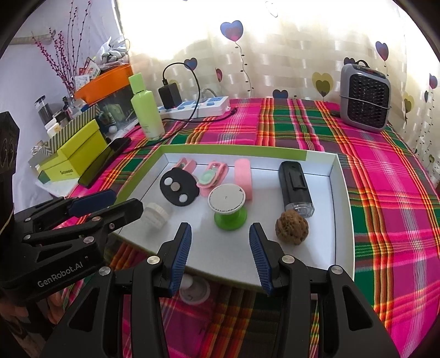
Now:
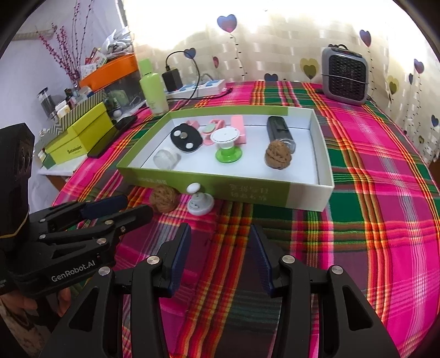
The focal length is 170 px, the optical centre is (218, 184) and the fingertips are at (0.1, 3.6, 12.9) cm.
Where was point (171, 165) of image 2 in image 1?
[161, 225]
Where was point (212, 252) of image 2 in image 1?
[207, 342]
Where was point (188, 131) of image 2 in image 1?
[182, 179]
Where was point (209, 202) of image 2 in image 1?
[204, 292]
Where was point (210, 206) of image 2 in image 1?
[205, 296]
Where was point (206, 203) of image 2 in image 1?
[201, 293]
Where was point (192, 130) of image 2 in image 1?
[186, 176]
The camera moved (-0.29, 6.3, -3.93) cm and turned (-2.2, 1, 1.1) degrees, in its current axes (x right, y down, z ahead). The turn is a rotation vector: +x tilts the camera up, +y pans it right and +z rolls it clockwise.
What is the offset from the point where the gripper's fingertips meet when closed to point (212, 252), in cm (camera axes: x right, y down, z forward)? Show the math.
Match in image 1: (207, 342)
Lens distortion: too large to triangulate
Depth ~ 13.3 cm
Right of the camera ~ -0.5 cm
Down from the camera ~ 5.6 cm
Offset = (right, down, depth) - fingertips = (-0.5, 5.6, 13.3) - (0.1, 3.6, 12.9) = (-0.6, 2.0, 0.4) cm
Between the fingers? no
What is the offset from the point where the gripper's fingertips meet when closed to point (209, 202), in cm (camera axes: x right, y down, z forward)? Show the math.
Match in image 1: (204, 292)
Lens distortion: too large to triangulate
Depth ~ 15.2 cm
Right of the camera = (x - centre x) * depth / focal length = (209 - 218) * 15.2 / 170 = -0.8 cm
Down from the camera = (y - centre y) * depth / focal length = (202 - 184) * 15.2 / 170 = 1.6 cm
Offset = (right, down, depth) - fingertips = (-0.8, 1.6, 15.2) - (0.1, 3.6, 12.9) = (-0.9, -2.0, 2.3) cm
Between the fingers? no
